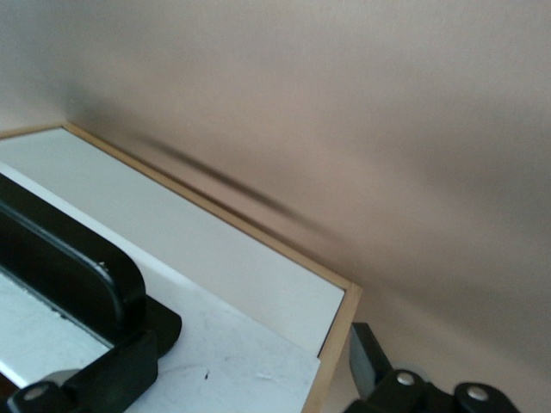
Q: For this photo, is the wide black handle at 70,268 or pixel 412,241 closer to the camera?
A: The wide black handle at 70,268.
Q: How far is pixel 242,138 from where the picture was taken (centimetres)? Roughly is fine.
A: Roughly 26 cm.
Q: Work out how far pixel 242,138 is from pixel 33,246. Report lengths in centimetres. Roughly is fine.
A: Roughly 15 cm.
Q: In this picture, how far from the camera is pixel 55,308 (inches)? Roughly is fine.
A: Roughly 6 in.
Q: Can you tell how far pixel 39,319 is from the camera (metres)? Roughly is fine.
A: Roughly 0.15 m.
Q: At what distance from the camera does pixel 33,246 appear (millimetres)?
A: Roughly 164 mm.
